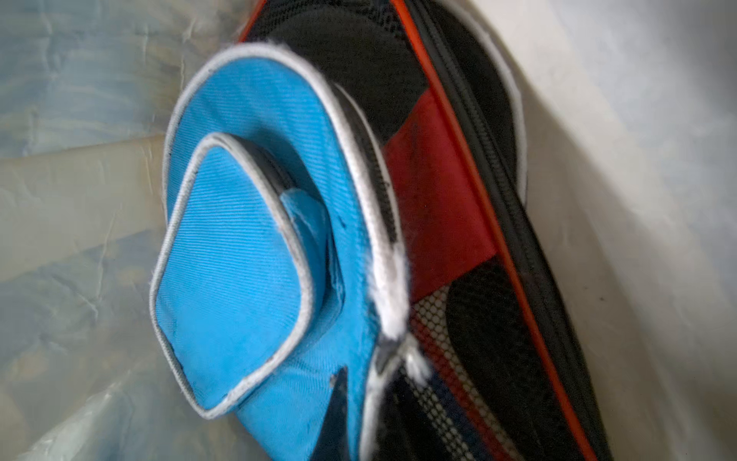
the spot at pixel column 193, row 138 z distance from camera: 12 centimetres.
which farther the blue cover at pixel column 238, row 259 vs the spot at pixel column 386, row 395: The blue cover at pixel column 238, row 259.
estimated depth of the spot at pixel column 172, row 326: 15 centimetres.
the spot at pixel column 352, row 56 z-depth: 10 centimetres.
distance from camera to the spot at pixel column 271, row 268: 9 centimetres.
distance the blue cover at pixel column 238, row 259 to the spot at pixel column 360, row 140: 7 centimetres.
